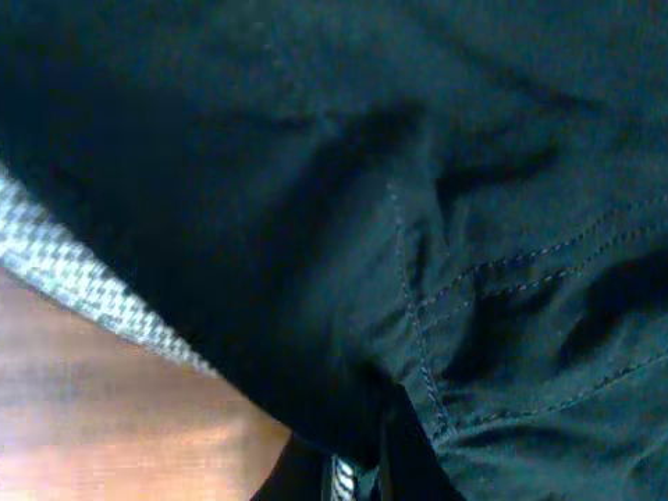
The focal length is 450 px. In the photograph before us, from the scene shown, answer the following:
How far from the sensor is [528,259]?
0.115 m

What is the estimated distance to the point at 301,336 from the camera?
9.3cm

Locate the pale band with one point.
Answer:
(41,265)

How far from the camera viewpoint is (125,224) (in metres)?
0.082

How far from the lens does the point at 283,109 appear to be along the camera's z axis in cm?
8.9

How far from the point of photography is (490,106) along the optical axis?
10.6 cm

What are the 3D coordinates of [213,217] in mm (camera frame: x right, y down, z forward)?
(-22, -6, 86)

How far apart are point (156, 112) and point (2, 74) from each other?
0.022m

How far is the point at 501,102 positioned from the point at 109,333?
9.9cm

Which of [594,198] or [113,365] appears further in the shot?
[594,198]

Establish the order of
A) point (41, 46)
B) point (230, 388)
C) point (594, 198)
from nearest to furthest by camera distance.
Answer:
point (41, 46) < point (230, 388) < point (594, 198)

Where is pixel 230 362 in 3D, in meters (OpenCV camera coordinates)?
(-0.020, 0.022, 0.091)

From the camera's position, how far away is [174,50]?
0.079 meters

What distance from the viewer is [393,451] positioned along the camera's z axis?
6.6 centimetres

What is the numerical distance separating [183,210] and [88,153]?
18 millimetres

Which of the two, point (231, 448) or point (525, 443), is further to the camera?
point (525, 443)

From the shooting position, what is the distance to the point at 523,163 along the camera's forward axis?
11.3cm
